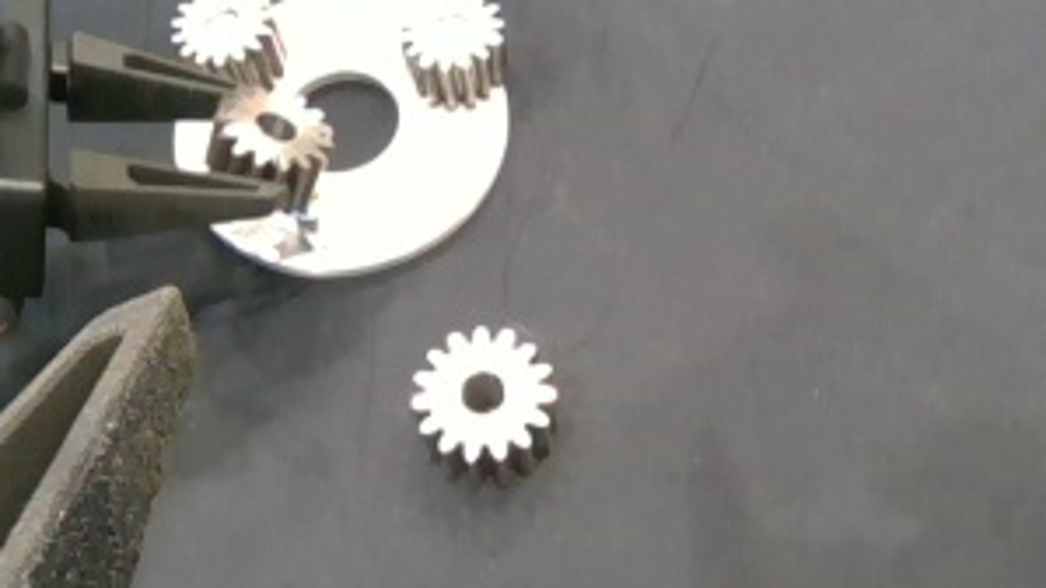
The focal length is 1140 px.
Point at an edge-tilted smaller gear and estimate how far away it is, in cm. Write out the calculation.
Location: (222, 26)
Edge pixels: (182, 6), (283, 54)
Apparent span = √((283 - 182)² + (54 - 6)²) = 112 px
True span ≈ 4.4 cm
Distance from the camera = focal length · true span / apparent span = 1140 · 4.4 / 112 = 44.8 cm
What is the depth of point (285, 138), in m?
0.420
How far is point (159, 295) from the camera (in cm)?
11.8
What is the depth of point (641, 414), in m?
0.421
